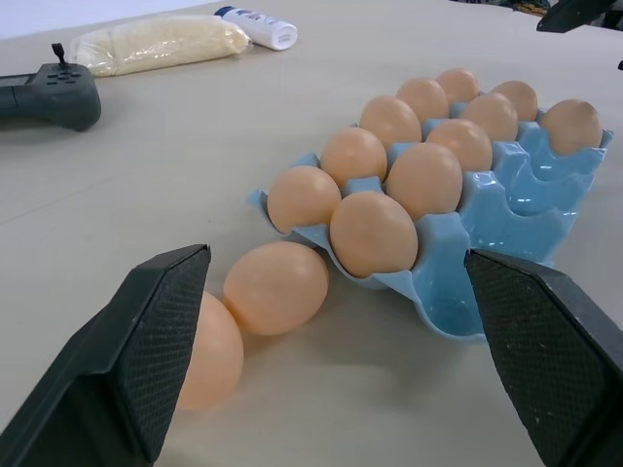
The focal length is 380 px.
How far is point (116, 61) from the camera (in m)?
0.437
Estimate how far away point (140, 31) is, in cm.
44.5
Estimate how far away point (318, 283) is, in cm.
16.8
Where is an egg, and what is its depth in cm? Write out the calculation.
Location: (373, 235)
Opposite edges: (330, 240), (413, 225)
Size in pixels = sqrt((413 - 330)**2 + (240 - 225)**2) = 84 px
True size ~ 3.8 cm
Distance from the camera = focal length * true size / size in pixels = 380 * 3.8 / 84 = 17.2 cm
